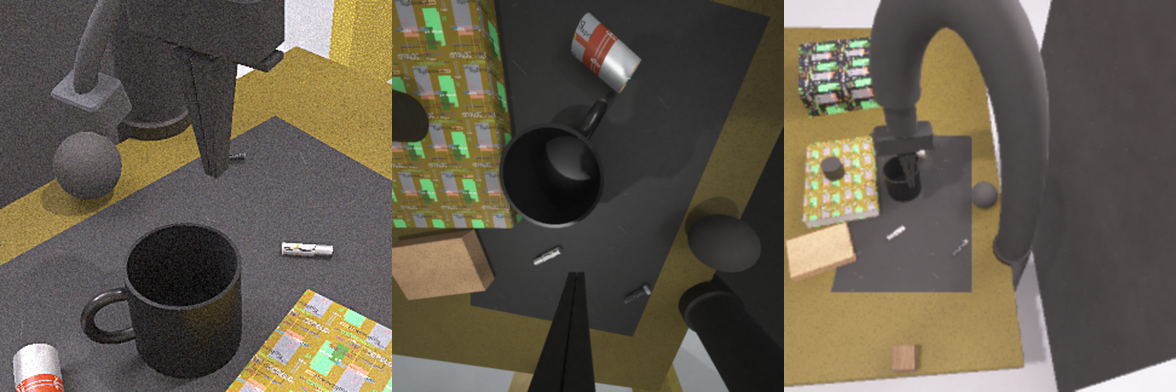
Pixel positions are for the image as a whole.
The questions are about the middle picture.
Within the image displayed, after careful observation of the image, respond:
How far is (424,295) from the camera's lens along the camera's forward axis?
0.239 metres

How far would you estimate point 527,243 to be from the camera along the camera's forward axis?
0.237 m

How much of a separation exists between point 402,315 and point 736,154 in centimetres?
59.6

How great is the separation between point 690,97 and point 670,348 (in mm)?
412

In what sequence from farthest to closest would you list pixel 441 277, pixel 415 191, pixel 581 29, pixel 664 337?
pixel 664 337 → pixel 441 277 → pixel 415 191 → pixel 581 29

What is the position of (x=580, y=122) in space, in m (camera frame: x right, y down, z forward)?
(-0.010, -0.089, 0.189)

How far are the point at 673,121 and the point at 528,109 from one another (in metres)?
0.171

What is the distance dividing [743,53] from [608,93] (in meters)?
0.144

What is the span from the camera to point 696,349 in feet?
4.841

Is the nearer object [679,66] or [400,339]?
[679,66]

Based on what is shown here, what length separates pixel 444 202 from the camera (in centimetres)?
18.9

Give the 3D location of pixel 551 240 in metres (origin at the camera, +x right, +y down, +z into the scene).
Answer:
(-0.054, 0.066, 0.235)

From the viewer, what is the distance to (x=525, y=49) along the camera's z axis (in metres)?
0.170

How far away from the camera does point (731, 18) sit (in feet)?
0.518

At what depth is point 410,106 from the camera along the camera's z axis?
0.148m

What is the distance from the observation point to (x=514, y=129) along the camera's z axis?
193 mm

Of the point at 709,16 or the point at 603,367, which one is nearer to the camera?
the point at 709,16
